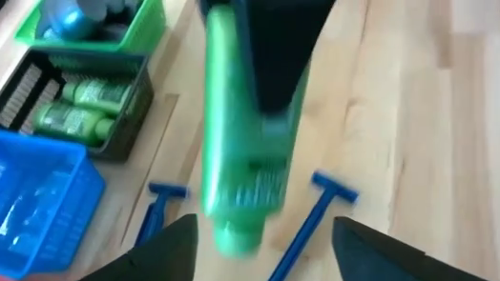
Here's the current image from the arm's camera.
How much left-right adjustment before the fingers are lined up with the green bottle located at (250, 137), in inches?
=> 0.2 in left.
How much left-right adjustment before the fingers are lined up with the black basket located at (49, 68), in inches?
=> 9.0 in left.
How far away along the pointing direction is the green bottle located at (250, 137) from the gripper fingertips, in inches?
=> 0.4 in.
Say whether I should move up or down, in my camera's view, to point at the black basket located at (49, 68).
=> Up.
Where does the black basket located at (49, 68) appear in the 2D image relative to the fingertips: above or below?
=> Above.
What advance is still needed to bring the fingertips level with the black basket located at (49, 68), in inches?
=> 11.0 in.
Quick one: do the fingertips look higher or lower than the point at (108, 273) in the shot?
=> Higher.
